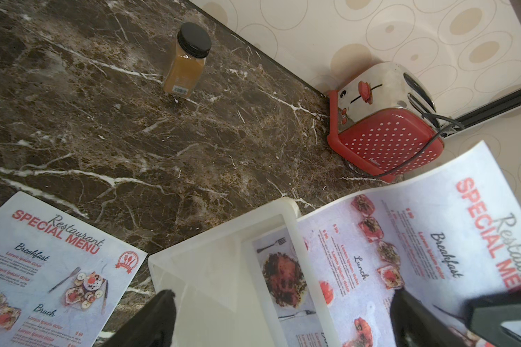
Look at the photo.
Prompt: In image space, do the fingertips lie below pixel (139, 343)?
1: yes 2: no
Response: 2

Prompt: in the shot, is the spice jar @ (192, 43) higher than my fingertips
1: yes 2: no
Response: 1

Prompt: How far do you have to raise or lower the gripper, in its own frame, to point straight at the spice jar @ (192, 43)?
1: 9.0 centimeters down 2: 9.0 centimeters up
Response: 2

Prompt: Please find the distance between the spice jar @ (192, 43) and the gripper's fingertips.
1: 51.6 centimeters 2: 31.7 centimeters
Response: 2

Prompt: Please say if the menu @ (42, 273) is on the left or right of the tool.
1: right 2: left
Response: 2

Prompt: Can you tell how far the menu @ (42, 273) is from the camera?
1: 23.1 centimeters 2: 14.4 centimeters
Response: 1

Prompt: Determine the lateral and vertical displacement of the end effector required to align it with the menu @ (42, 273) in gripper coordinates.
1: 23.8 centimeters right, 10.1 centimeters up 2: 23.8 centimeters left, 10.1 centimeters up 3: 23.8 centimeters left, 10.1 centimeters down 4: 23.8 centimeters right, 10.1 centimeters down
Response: 3

